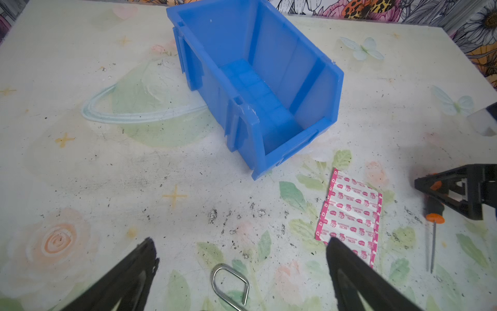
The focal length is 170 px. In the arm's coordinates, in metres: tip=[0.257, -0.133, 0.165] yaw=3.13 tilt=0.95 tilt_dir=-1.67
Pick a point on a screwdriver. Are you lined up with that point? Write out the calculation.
Screwdriver: pixel (435, 207)
Spot straight below the gripper: (227, 249)
Offset right in the picture ≈ 0.322 m
Offset up in the picture ≈ 0.050 m
Picture right, in the arm's axes = (cos(yaw), sin(yaw)) = (cos(3.13), sin(3.13)) = (-1.000, 0.012)
Picture up, in the arm's axes = (-sin(yaw), cos(yaw)) = (-0.012, -1.000)
Move = offset right × picture right + offset up × picture up = 0.322 × (-1.000, 0.012) + 0.050 × (-0.012, -1.000) = (-0.323, -0.046) m
Target = tip + move = (0.257, -0.133) + (-0.323, -0.046) = (-0.066, -0.179) m
Distance to move = √((-0.323)² + (-0.046)²) = 0.326 m
Lined up (within 0.02 m)? 0.326 ≥ 0.02, so no
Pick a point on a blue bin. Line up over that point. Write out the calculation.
Blue bin: pixel (266, 81)
Spot straight below the gripper: (227, 249)
Offset right in the picture ≈ 0.071 m
Offset up in the picture ≈ 0.279 m
Picture right, in the arm's axes = (cos(yaw), sin(yaw)) = (cos(3.13), sin(3.13)) = (-1.000, 0.012)
Picture up, in the arm's axes = (-sin(yaw), cos(yaw)) = (-0.012, -1.000)
Move = offset right × picture right + offset up × picture up = 0.071 × (-1.000, 0.012) + 0.279 × (-0.012, -1.000) = (-0.074, -0.278) m
Target = tip + move = (0.257, -0.133) + (-0.074, -0.278) = (0.183, -0.411) m
Distance to move = √((-0.074)² + (-0.278)²) = 0.288 m
Lined up before moving (within 0.02 m)? 0.288 ≥ 0.02, so no
